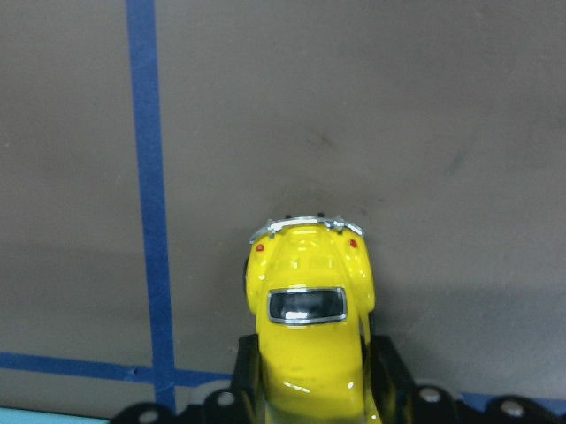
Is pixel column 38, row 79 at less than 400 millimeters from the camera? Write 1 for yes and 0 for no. 1
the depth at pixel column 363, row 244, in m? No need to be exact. Somewhere near 0.15 meters.
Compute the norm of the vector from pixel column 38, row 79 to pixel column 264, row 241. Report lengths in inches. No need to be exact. Close to 4 inches.
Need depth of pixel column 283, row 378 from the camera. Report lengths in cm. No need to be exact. That's 14 centimeters.
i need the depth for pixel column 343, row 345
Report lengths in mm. 137 millimeters from the camera.
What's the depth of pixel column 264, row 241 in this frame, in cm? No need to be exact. Depth: 15 centimeters.
